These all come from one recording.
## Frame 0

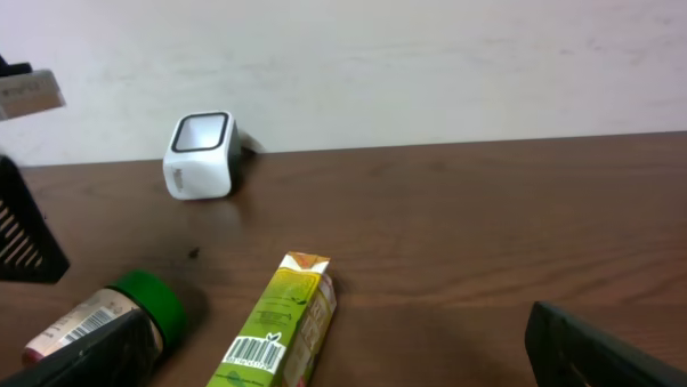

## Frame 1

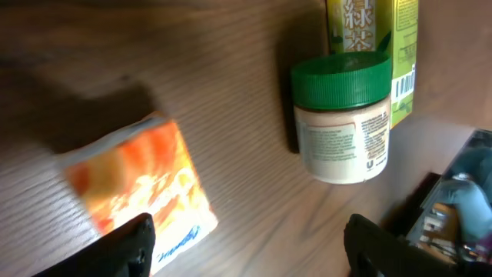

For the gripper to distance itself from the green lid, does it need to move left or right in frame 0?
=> Right
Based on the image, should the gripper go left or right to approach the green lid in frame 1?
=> Right
